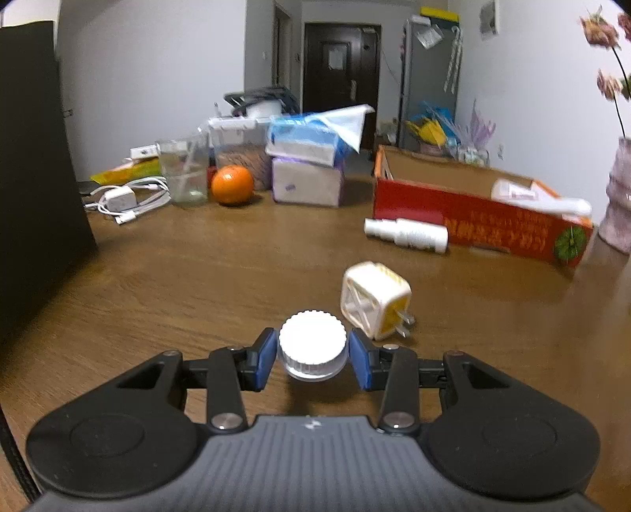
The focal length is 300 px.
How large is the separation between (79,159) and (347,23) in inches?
169.39

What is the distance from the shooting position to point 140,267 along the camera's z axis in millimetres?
283

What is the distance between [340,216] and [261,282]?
17.4 centimetres

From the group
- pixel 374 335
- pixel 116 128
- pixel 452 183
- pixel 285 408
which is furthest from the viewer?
pixel 116 128

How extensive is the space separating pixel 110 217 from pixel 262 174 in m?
0.265

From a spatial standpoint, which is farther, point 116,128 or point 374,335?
point 116,128

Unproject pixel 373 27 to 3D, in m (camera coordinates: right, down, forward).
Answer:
(0.891, -3.547, 3.322)

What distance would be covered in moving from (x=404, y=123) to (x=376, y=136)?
1.704m

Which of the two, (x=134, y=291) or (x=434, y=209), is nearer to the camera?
(x=134, y=291)

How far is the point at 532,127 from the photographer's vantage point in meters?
1.107

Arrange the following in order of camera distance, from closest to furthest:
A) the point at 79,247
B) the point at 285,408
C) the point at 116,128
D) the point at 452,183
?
the point at 285,408
the point at 79,247
the point at 452,183
the point at 116,128

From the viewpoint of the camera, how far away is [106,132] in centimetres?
257.9

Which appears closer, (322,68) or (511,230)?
(511,230)

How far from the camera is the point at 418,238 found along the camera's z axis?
31.6 cm

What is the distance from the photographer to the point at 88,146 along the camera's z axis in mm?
2697

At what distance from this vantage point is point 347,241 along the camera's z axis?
33.9cm

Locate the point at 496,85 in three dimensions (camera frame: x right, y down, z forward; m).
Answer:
(1.249, -1.219, 1.459)

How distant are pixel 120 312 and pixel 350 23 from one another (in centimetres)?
484.5

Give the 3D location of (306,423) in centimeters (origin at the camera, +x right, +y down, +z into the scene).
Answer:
(-0.2, 3.6, 5.9)

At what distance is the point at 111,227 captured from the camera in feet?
1.192

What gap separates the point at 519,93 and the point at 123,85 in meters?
3.554

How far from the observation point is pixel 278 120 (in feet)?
1.237

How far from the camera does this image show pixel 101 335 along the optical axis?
19.6 centimetres
